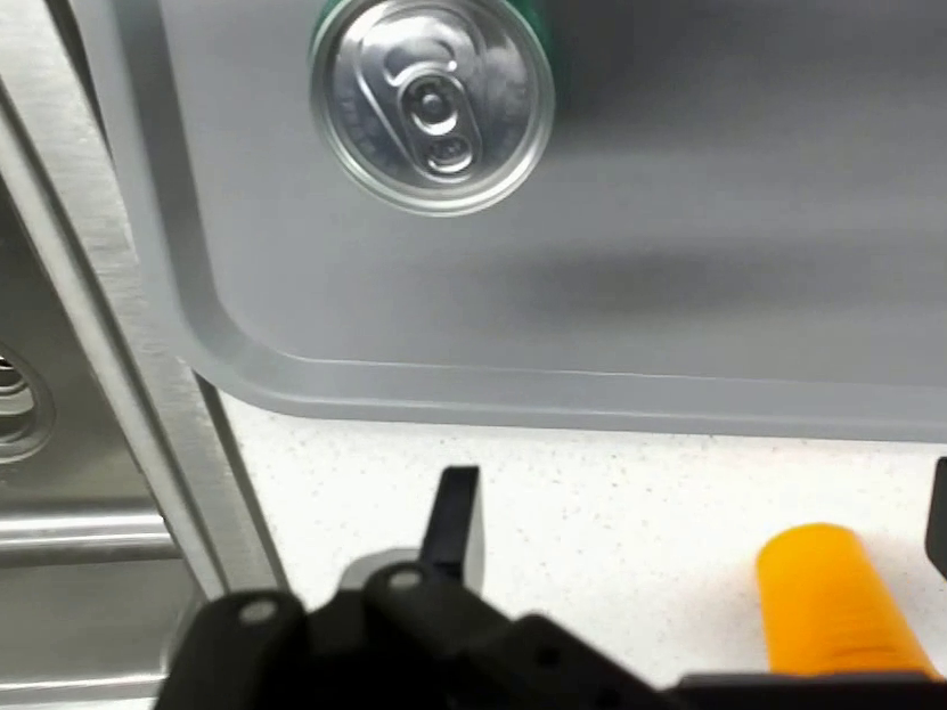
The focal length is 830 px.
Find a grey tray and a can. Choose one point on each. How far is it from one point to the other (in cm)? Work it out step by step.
Grey tray: pixel (874, 226), depth: about 32.5 cm
Can: pixel (433, 89), depth: about 18.5 cm
Difference in the image plane: about 15.3 cm
Depth difference = 32.5 - 18.5 = 14.0 cm
Total distance = sqrt(difference in the image plane^2 + depth difference^2) = sqrt(15.3^2 + 14.0^2) = 20.7 cm
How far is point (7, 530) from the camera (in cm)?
58.0
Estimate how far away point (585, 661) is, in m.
0.09
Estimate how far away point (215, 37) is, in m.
0.27
